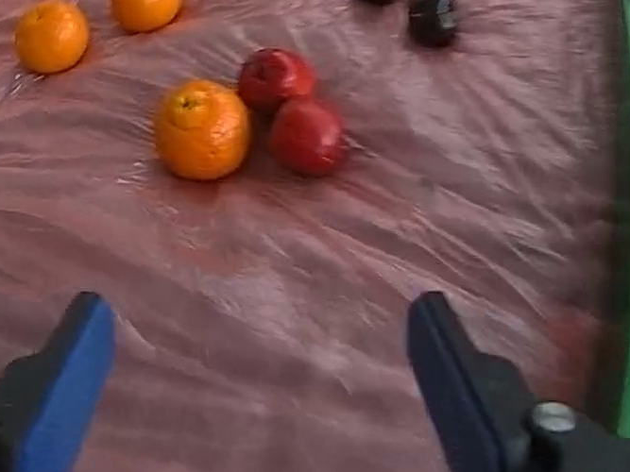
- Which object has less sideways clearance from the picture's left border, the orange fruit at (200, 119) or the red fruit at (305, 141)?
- The orange fruit.
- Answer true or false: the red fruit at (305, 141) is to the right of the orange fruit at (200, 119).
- True.
